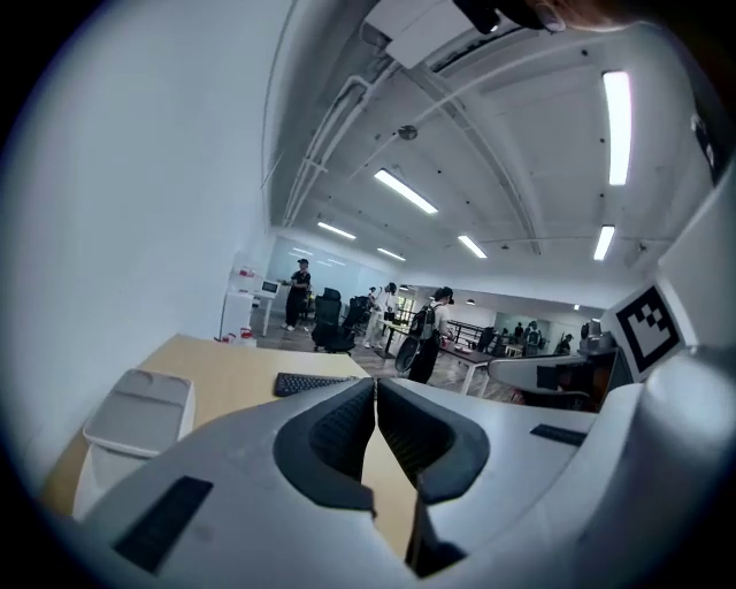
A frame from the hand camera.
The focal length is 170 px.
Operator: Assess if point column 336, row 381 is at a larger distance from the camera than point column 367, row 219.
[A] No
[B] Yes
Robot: [A]
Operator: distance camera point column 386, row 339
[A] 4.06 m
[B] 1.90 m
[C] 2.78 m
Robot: [A]
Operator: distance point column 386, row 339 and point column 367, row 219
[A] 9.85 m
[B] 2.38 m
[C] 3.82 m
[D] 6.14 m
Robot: [C]
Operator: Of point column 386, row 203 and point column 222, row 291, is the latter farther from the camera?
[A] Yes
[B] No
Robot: [B]
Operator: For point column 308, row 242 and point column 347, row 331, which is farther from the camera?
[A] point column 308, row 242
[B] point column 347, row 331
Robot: [A]
